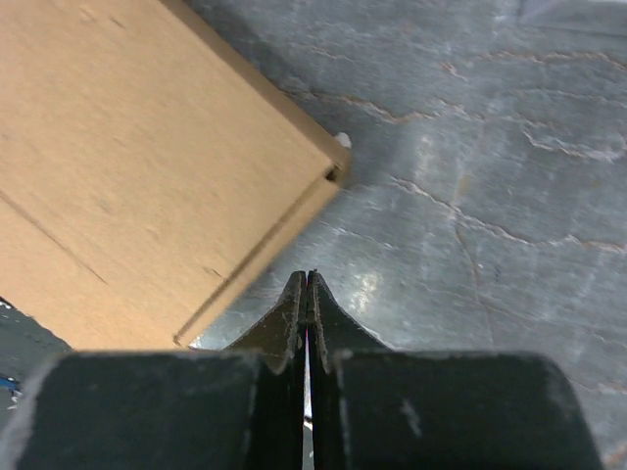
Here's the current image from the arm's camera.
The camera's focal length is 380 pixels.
When you look at this photo, can you tell me which of the two, the spot at (139, 204) or the spot at (311, 26), is positioned farther away from the camera that took it?
spot at (311, 26)
Of the spot at (178, 425) and the spot at (623, 187), which has the smaller depth?
spot at (178, 425)
which is deeper the spot at (346, 367) or the spot at (520, 337)
spot at (520, 337)
I want to know how far the spot at (462, 195) is from the camera. Report lengths in centimetres. Number only.
16.1
